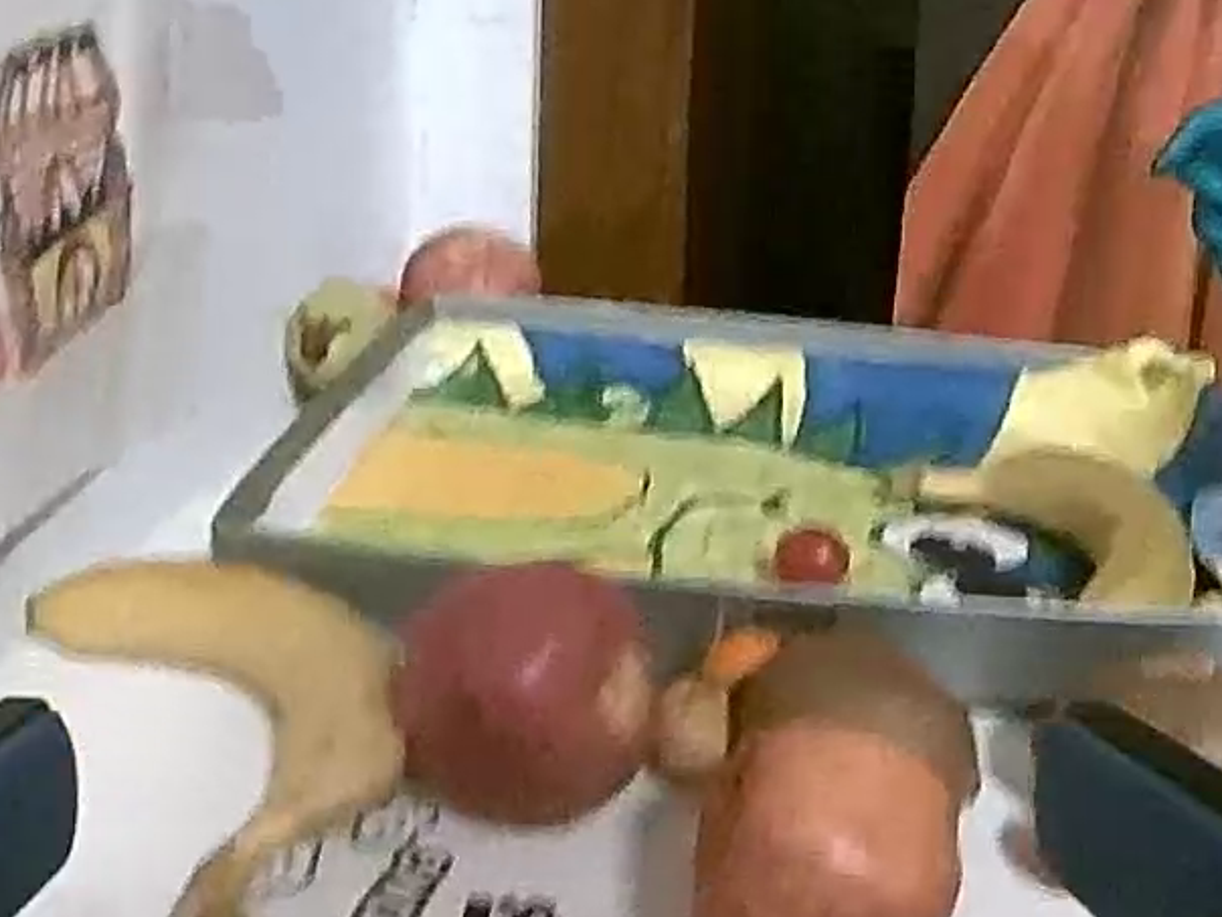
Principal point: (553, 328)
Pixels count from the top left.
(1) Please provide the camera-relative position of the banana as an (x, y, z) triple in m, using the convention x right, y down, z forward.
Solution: 0.194, 0.057, 0.488
